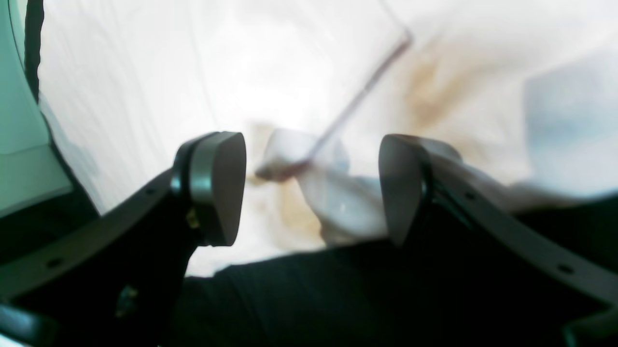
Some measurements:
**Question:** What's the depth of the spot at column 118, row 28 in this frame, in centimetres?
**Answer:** Approximately 21.3 centimetres.

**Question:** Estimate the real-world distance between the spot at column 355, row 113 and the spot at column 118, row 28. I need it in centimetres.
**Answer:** Approximately 22.0 centimetres.

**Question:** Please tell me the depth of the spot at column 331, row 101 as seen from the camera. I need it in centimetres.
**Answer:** Approximately 12.3 centimetres.

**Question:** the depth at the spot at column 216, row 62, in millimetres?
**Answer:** Approximately 159 millimetres.

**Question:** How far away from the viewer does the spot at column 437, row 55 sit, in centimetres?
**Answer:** Approximately 9.2 centimetres.

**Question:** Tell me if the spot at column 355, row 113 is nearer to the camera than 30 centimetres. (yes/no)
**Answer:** Yes.

